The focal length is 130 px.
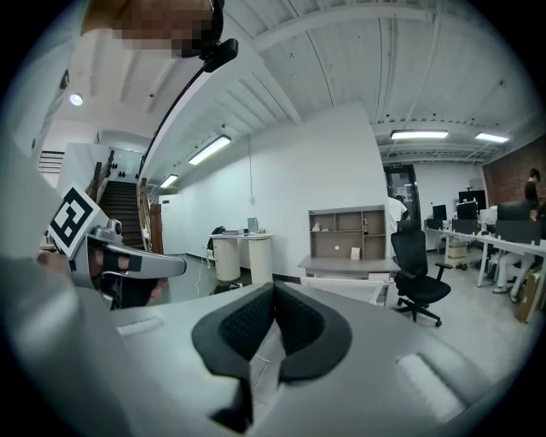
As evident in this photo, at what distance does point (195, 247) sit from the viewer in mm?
3251

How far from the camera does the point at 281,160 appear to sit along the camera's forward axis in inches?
76.74

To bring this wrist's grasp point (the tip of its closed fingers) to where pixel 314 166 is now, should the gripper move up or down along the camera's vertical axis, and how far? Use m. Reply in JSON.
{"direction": "up", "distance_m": 0.773}

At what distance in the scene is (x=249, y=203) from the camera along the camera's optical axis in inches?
89.10

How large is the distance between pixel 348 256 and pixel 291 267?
826mm

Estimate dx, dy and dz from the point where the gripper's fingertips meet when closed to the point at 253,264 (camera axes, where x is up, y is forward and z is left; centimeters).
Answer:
(-55.3, 151.2, 23.7)

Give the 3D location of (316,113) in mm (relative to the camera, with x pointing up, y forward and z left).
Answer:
(1640, 1648, -682)

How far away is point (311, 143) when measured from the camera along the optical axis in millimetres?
1697

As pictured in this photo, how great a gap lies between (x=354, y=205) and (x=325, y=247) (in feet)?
2.13

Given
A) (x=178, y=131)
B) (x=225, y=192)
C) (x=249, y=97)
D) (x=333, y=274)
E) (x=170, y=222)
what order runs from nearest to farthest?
(x=333, y=274) → (x=249, y=97) → (x=178, y=131) → (x=225, y=192) → (x=170, y=222)

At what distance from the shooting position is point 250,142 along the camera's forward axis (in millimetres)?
2290

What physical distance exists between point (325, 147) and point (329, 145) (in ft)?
0.21

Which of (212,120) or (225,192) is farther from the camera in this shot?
(225,192)

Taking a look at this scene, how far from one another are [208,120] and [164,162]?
1935 mm

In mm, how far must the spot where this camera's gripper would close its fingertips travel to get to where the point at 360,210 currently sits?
1592

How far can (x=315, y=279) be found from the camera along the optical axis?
0.65m

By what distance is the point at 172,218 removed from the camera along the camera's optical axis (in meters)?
3.61

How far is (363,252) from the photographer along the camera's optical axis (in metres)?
1.28

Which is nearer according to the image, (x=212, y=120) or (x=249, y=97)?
(x=249, y=97)

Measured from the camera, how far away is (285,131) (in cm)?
191.3

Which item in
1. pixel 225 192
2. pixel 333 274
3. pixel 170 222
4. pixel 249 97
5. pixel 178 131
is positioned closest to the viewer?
pixel 333 274

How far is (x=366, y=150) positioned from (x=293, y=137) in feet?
3.59

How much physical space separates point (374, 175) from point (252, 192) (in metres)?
1.85

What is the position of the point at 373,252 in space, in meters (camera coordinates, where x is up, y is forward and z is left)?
(-0.418, 1.305, -1.215)

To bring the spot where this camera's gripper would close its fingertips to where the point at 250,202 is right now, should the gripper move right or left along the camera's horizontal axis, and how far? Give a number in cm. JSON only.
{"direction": "left", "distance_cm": 38.4}

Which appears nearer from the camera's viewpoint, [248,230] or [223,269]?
[223,269]

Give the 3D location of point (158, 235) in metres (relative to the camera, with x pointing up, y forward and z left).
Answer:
(-0.270, 1.603, 1.760)
